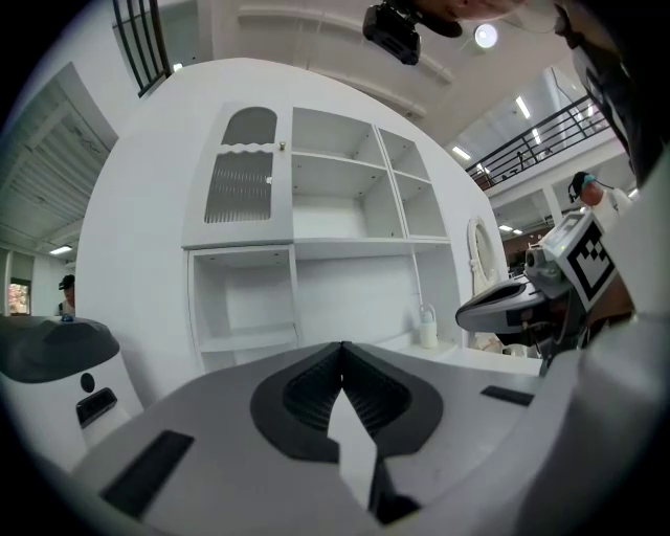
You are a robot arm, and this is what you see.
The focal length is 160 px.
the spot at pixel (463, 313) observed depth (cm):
16
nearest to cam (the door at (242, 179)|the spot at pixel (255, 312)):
door at (242, 179)
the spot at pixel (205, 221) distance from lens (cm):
33
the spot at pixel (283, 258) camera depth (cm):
49
